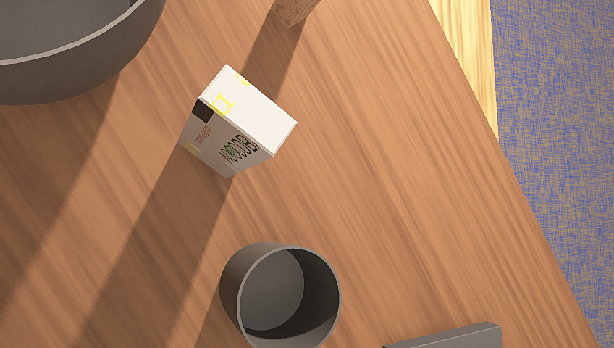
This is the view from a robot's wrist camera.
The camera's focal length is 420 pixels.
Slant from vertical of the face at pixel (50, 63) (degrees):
0°
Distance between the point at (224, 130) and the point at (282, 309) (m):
0.109 metres
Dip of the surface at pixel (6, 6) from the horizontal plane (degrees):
0°
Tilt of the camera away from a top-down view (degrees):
22°
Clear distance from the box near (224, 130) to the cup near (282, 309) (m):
0.034 metres
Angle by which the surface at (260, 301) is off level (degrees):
0°
